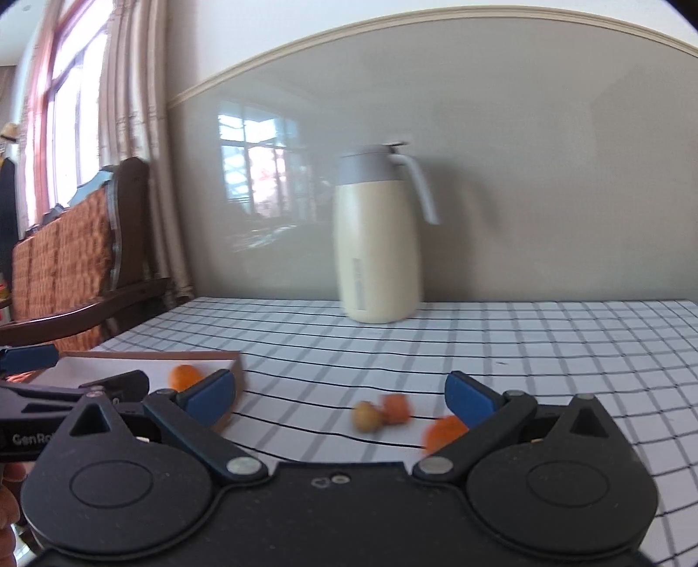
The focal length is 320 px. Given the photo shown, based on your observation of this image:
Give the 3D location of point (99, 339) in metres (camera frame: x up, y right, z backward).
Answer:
(-0.107, -0.623, -0.657)

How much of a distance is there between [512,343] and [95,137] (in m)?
1.267

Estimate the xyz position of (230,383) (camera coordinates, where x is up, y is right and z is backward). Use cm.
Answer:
(-3.3, -4.3, -11.7)

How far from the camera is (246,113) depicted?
2.110 feet

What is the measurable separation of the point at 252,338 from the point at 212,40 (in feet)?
2.655

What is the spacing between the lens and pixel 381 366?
385mm

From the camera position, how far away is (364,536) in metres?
0.040

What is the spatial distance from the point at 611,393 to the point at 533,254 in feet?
1.084

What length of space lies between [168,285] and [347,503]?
0.880 m

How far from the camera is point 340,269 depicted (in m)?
0.521

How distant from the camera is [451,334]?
0.442m

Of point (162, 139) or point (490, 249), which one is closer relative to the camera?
point (490, 249)

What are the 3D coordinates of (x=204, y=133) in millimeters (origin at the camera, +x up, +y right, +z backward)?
(417, -353, -701)

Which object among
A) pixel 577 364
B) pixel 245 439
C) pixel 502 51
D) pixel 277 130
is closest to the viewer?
pixel 245 439

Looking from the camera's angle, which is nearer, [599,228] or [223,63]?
[599,228]

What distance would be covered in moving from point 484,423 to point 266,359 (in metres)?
0.393

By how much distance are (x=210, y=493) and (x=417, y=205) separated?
566mm

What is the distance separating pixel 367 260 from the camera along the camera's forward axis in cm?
48.3

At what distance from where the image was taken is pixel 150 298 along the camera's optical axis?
744mm

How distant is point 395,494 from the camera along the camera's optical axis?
0.050 m

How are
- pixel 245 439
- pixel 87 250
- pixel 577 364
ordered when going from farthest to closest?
pixel 87 250, pixel 577 364, pixel 245 439

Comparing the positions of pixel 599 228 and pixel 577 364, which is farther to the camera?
pixel 599 228

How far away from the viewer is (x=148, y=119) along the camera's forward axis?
2.248 feet
